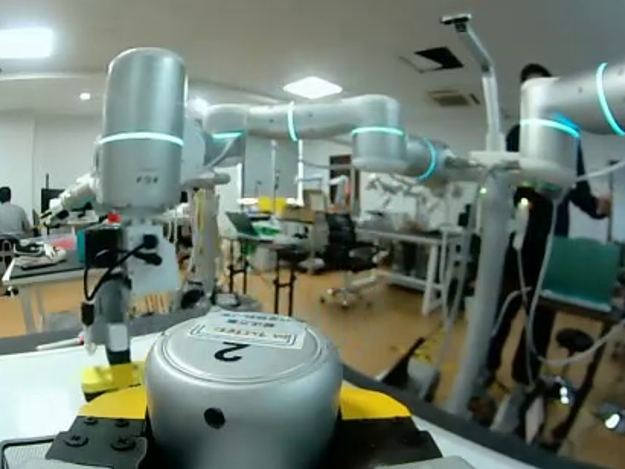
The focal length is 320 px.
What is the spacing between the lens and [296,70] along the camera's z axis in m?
3.587

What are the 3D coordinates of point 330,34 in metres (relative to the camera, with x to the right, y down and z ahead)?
(0.253, -1.901, 2.660)

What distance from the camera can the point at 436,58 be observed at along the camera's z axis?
290.2cm

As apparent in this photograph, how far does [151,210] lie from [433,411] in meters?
0.479

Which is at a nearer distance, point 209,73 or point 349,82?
point 209,73

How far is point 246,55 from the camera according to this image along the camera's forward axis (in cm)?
311.9

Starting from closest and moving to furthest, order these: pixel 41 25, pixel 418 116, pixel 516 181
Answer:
pixel 516 181 < pixel 41 25 < pixel 418 116

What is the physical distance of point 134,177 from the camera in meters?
0.288

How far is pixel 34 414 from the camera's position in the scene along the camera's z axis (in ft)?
0.891

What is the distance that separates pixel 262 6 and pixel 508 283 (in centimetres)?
257.6

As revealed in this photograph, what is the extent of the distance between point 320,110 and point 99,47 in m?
3.101

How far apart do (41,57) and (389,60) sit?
146.87 inches

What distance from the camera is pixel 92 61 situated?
8.459 ft

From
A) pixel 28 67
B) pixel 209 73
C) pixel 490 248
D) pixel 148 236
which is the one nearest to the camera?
pixel 148 236

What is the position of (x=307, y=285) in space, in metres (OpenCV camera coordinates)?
(-0.058, 0.610, 3.849)

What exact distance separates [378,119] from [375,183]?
3.142 metres

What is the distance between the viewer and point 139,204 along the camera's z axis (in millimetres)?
293

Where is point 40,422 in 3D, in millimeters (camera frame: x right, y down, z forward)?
(-355, 259, 263)

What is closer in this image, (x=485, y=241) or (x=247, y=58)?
(x=485, y=241)

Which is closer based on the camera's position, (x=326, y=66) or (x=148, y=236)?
(x=148, y=236)

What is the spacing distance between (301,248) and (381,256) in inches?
79.68

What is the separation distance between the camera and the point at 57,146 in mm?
3451

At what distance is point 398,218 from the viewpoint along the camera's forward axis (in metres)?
3.581
